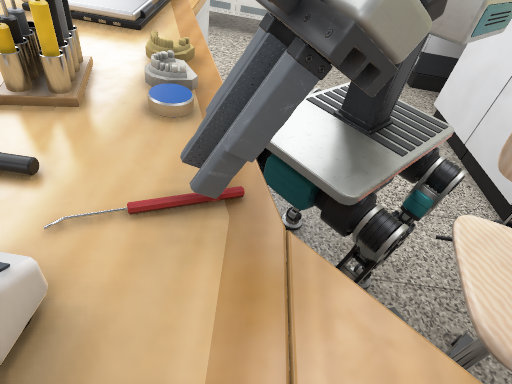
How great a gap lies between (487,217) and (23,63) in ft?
6.893

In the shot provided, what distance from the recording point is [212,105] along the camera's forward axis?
0.839ft

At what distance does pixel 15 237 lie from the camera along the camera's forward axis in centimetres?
23.5

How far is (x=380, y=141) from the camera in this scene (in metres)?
0.821

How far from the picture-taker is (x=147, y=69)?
43.1 cm

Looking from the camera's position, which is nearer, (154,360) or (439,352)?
(154,360)

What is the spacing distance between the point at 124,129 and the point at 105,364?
24.1cm

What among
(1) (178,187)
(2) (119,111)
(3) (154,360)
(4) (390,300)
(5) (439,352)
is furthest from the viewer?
(4) (390,300)

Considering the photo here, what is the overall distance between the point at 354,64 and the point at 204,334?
0.182 metres

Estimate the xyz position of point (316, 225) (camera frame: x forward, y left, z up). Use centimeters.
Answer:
(154.1, -28.4, -15.7)

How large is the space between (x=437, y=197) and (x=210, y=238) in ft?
2.794

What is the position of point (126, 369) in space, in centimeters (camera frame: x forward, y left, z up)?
(18.4, 7.3, -10.0)

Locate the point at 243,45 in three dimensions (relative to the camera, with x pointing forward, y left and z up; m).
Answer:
(3.185, 0.121, 1.423)

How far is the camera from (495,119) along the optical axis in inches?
73.83

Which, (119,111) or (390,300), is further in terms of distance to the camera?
(390,300)

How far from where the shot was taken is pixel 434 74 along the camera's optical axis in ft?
9.646

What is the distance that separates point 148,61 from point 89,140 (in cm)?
21.3

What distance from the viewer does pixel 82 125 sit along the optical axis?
0.346m

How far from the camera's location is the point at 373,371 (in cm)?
20.5

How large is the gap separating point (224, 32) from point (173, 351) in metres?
3.642

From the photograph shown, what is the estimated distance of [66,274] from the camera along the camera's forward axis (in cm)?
22.0

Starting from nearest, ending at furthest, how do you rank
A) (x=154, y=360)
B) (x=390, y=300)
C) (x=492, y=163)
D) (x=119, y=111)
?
(x=154, y=360) < (x=119, y=111) < (x=390, y=300) < (x=492, y=163)

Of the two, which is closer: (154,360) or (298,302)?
(154,360)
